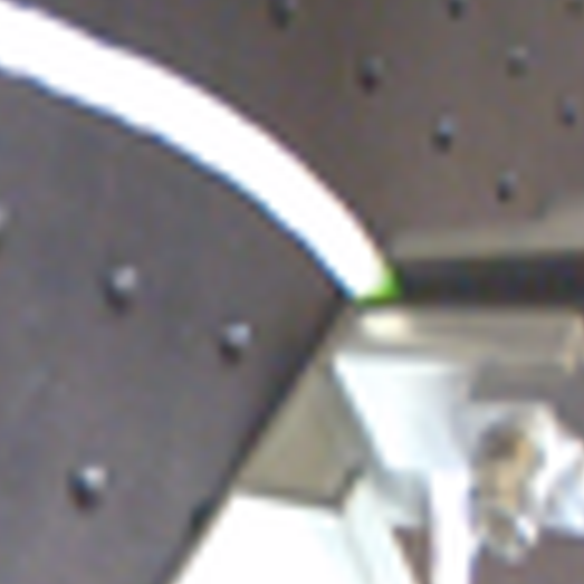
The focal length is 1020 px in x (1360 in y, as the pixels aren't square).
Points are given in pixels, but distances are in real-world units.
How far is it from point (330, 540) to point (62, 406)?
0.046m

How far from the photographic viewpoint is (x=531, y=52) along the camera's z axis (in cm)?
24.9

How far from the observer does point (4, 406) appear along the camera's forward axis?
0.148 metres

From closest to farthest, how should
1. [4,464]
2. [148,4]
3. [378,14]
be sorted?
[4,464] → [148,4] → [378,14]

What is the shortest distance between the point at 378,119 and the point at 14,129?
8.3cm

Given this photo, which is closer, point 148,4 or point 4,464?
point 4,464

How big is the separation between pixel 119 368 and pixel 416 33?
0.306 feet

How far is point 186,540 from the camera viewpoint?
171 millimetres

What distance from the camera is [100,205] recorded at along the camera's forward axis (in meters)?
0.161

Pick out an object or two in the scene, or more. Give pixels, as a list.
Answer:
- cable (4, 43)

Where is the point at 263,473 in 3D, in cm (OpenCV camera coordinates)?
(-0.5, 2.4, 18.0)

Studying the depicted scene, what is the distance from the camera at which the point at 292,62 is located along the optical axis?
19.2cm

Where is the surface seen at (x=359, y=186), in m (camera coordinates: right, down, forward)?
(0.013, -0.016, 0.203)

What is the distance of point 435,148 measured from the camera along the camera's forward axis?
0.221 m

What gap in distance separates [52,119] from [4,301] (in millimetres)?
23

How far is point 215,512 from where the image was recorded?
174mm

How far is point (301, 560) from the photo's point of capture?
17.2cm

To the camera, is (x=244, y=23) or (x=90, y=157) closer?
(x=90, y=157)
